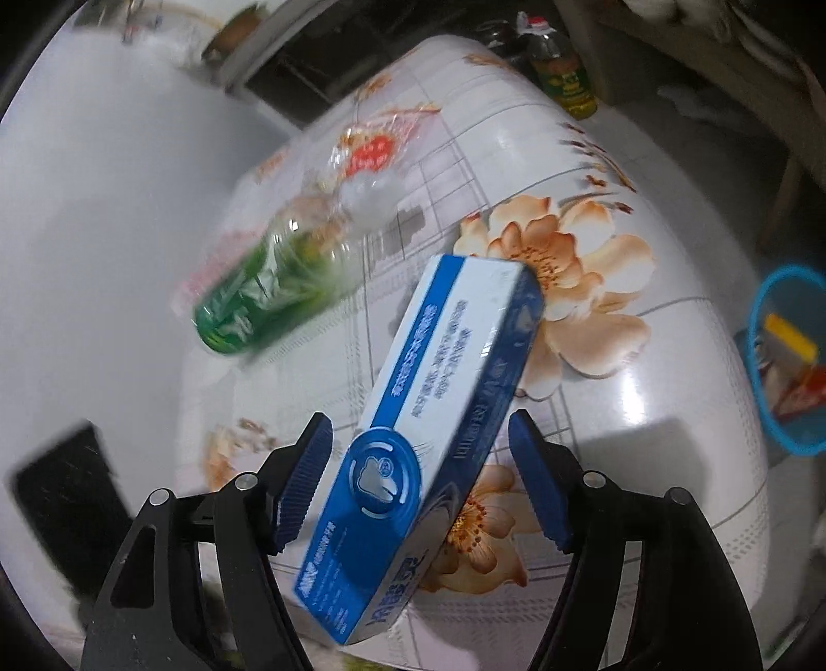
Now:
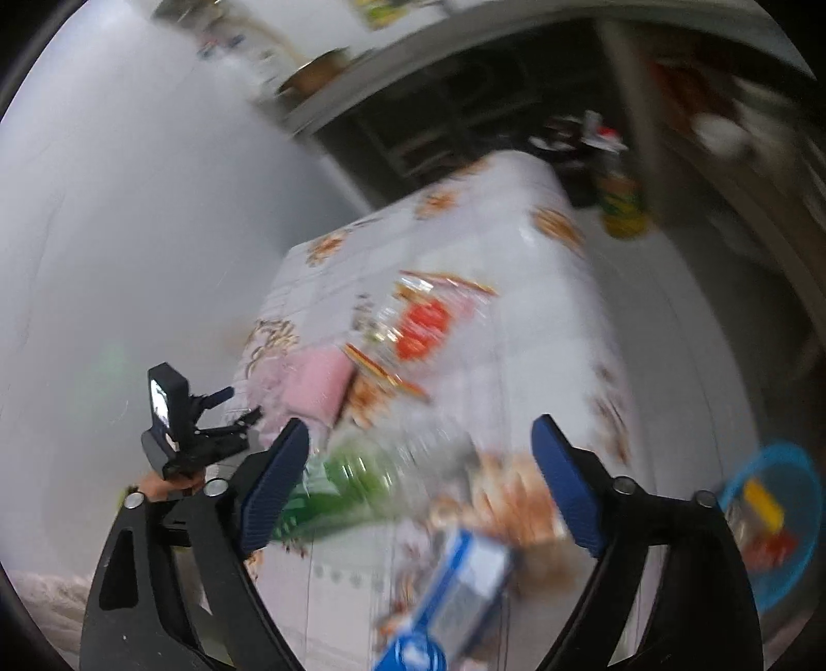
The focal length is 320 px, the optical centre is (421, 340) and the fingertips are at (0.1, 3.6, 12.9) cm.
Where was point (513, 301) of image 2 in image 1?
[459, 105]
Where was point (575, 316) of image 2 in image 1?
[526, 96]
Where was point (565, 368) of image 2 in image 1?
[529, 124]
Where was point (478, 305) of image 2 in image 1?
[424, 122]
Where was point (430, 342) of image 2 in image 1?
[379, 165]
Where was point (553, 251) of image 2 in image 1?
[491, 71]
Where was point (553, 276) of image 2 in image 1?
[494, 81]
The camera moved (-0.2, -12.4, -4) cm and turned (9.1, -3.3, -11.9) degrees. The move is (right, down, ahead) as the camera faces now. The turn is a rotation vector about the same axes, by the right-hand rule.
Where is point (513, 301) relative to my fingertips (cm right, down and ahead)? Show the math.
Same point in image 1: (459, 105)
Lens distortion: too large to triangulate
Depth by eye: about 30.0 cm
Right of the camera: about 9.0 cm
Down from the camera: about -3.9 cm
From the fingertips = (right, down, depth) - fingertips = (9.0, -3.9, 30.0) - (0.1, 3.6, 12.9) = (8.9, -7.5, 17.1) cm
If I closed now, would that point be between the fingertips? no
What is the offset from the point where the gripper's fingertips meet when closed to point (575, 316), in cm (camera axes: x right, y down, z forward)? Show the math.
Same point in image 1: (526, 96)
Lens distortion: too large to triangulate
Depth by eye: about 25.9 cm
Right of the camera: about 13.6 cm
Down from the camera: about -2.2 cm
From the fingertips = (right, down, depth) - fingertips = (13.6, -2.2, 25.9) - (0.1, 3.6, 12.9) = (13.5, -5.8, 13.0) cm
If I closed now, would that point be between the fingertips? no
